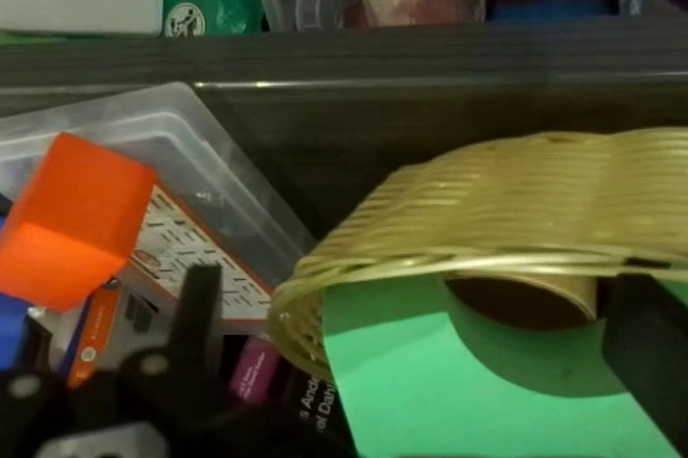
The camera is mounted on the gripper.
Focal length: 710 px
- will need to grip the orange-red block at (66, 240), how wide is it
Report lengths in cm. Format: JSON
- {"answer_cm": 3.9}
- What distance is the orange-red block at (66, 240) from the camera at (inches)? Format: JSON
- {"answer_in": 8.8}
